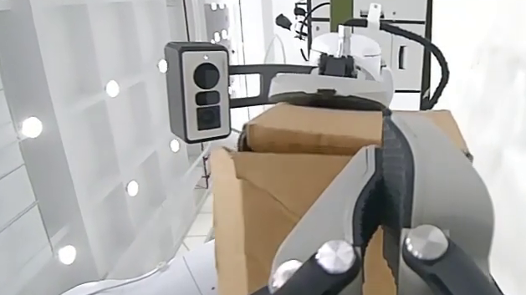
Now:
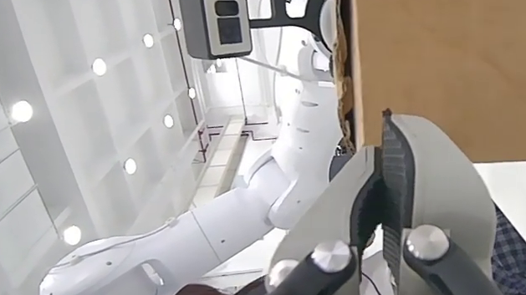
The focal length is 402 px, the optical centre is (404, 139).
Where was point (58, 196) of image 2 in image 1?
[57, 214]
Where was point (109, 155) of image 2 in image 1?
[112, 175]
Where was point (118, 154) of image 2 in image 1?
[121, 175]
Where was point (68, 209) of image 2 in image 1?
[66, 227]
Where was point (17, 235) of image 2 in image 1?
[12, 250]
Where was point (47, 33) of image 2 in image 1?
[65, 53]
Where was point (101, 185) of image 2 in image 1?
[101, 206]
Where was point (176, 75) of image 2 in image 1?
hidden
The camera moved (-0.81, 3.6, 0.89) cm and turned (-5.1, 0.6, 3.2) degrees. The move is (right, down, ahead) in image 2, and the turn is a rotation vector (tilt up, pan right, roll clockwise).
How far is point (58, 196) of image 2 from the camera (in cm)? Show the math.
In image 1: (57, 214)
Lens distortion: too large to triangulate
Estimated depth ≈ 385.4 cm
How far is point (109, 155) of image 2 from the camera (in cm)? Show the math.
In image 1: (112, 175)
Lens distortion: too large to triangulate
Estimated depth ≈ 438.3 cm
